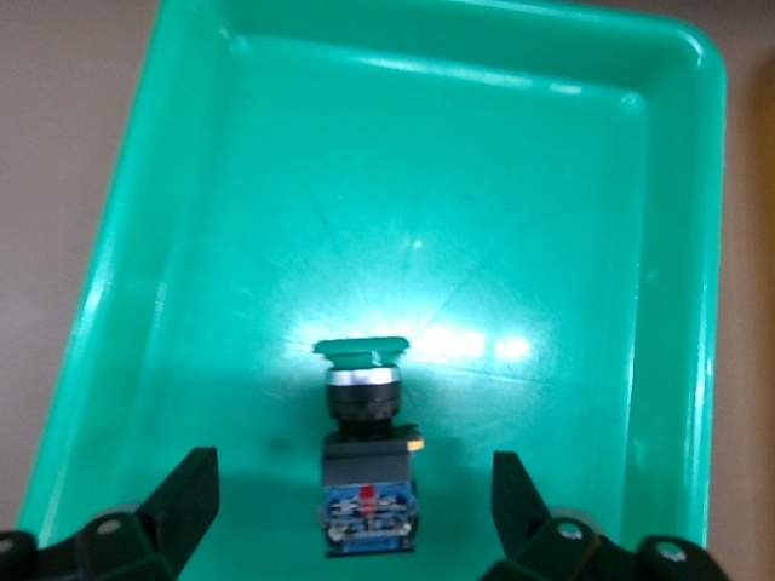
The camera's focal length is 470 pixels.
What left-right and up-down translation of the end effector aligns it with the green tray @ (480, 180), leaving depth alone?
(A) left by 5.3 cm, up by 10.5 cm
(B) left by 5.3 cm, down by 10.5 cm
(C) right by 5.3 cm, up by 10.5 cm
(D) right by 5.3 cm, down by 10.5 cm

(C)

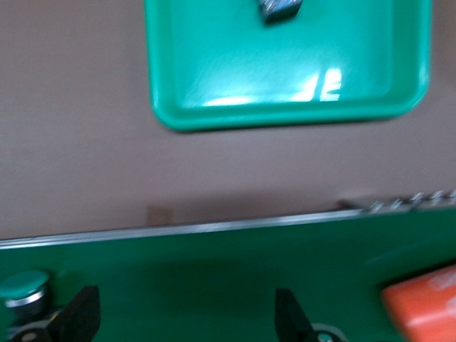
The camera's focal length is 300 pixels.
What left-right and up-down translation of the end effector aligns it with the green tray @ (350, 60), leaving depth alone?
(A) right by 14.8 cm, down by 16.6 cm
(B) right by 14.8 cm, up by 16.6 cm
(C) left by 14.8 cm, up by 16.6 cm
(D) left by 14.8 cm, down by 16.6 cm

(B)

